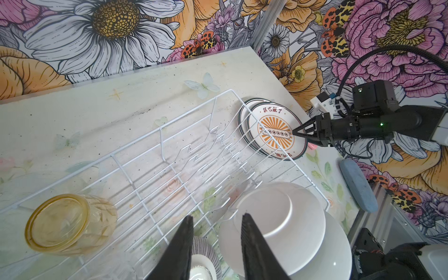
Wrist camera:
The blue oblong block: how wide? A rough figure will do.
6cm or so.

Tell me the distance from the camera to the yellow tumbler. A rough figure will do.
Maybe 20cm.

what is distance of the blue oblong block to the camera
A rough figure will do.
The camera is 50cm from the blue oblong block.

